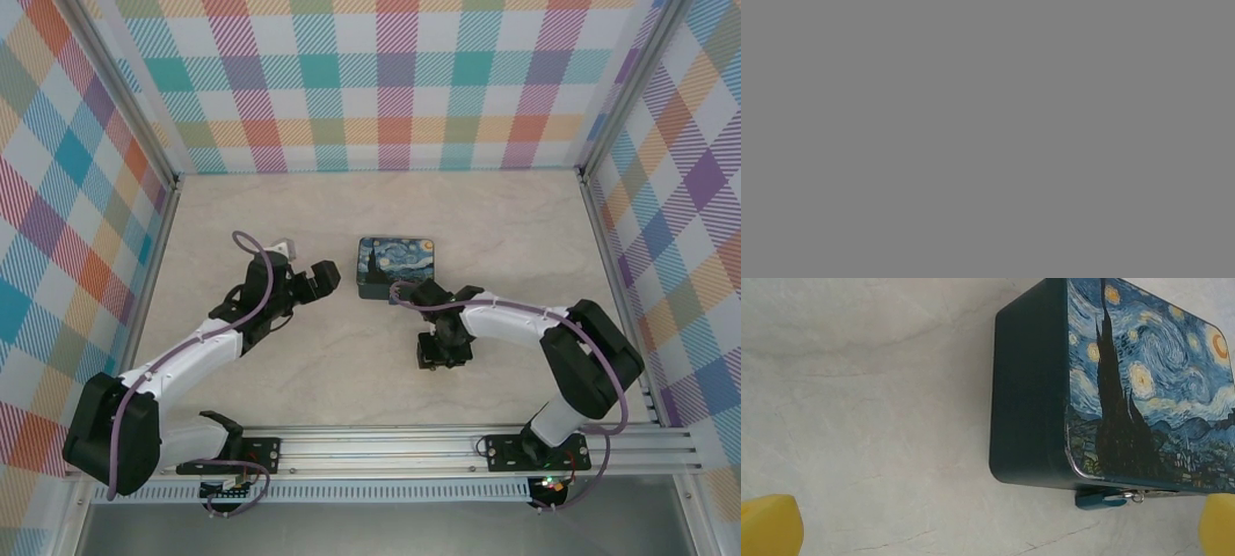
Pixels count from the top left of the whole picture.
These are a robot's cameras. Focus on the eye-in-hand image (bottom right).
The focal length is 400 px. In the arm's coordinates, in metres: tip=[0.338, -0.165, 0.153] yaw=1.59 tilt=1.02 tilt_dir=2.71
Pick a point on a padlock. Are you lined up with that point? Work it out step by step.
Padlock: pixel (1109, 499)
Spot straight below the gripper: (842, 529)
Error right in the image ≈ 0.157 m
Error up in the image ≈ 0.018 m
Image right, in the arm's axes = (cos(yaw), sin(yaw)) = (cos(1.59), sin(1.59)) = (-0.019, 1.000)
Image up, in the arm's axes = (-sin(yaw), cos(yaw)) = (-1.000, -0.019)
Move = error right × image right + error up × image up = 0.157 × (-0.019, 1.000) + 0.018 × (-1.000, -0.019) = (-0.021, 0.157) m
Goal = tip + move = (0.338, -0.165) + (-0.021, 0.157) = (0.317, -0.008) m
Length of the move = √((-0.021)² + 0.157²) = 0.158 m
Lined up (within 0.02 m)? 0.158 ≥ 0.02, so no
